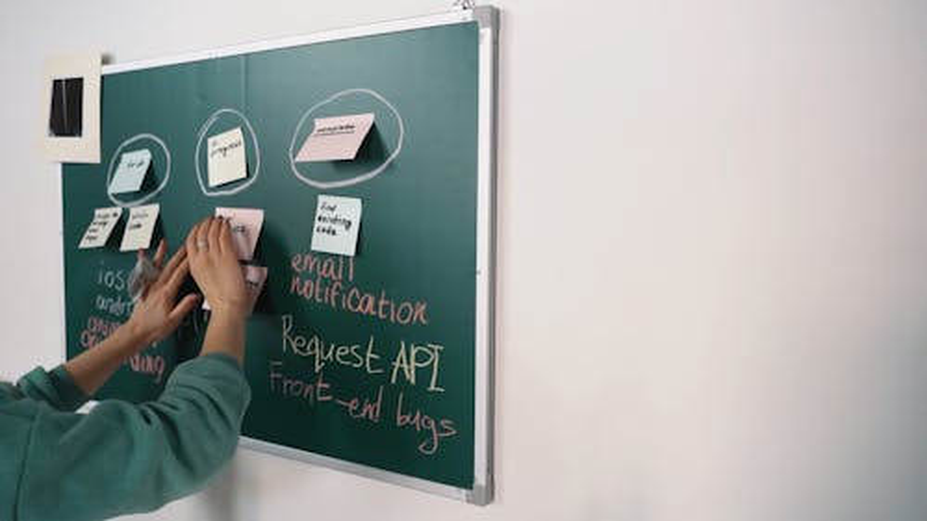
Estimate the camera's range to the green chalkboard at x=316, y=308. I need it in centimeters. Estimated at 92.2 cm.
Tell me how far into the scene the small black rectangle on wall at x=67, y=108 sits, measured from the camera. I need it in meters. Maybe 1.129 m.
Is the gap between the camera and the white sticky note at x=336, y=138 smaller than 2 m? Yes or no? yes
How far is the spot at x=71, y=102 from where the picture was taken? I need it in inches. The camera is 44.3 in from the spot at x=71, y=102.
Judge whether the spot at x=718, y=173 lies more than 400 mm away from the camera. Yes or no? yes
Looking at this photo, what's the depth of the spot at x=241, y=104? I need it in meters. It's about 0.961 m away.
